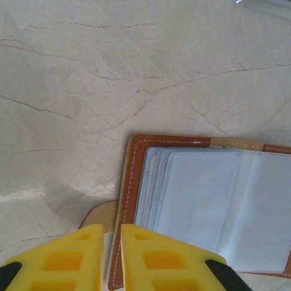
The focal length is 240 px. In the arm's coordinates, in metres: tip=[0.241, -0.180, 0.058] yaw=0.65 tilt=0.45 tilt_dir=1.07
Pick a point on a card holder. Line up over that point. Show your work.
Card holder: at (211, 212)
Where the gripper would land: (80, 192)
Gap right in the picture ≈ 0.083 m
Gap up in the picture ≈ -0.025 m
Picture right, in the arm's axes = (cos(yaw), sin(yaw)) = (cos(0.65), sin(0.65)) = (0.796, 0.605)
Picture up, in the arm's axes = (-sin(yaw), cos(yaw)) = (-0.605, 0.796)
Move = gap right * picture right + gap up * picture up = 0.083 * (0.796, 0.605) + (-0.025) * (-0.605, 0.796) = (0.081, 0.030) m
Goal = tip + move = (0.241, -0.180) + (0.081, 0.030) = (0.322, -0.150) m
Distance to move = sqrt(0.081^2 + 0.030^2) = 0.086 m
Lined up before moving (within 0.02 m)? 0.086 >= 0.02, so no
